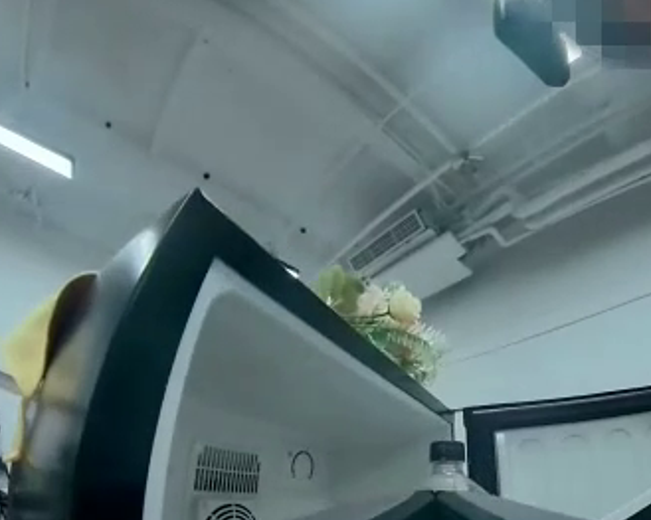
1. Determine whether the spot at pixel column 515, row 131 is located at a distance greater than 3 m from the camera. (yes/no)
No.
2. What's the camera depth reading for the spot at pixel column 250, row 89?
2.3 m.
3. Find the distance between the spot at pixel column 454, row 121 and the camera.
2.1 m.
